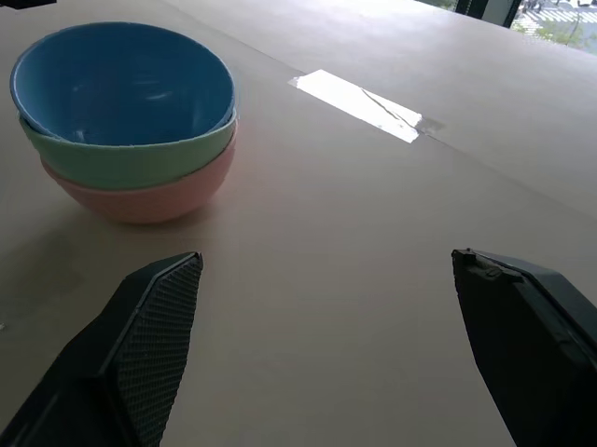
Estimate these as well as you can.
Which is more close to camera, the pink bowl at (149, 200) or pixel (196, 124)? The pink bowl at (149, 200).
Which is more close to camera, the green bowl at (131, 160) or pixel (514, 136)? The green bowl at (131, 160).
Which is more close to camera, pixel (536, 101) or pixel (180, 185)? Pixel (180, 185).
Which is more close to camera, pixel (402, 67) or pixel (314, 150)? Pixel (314, 150).
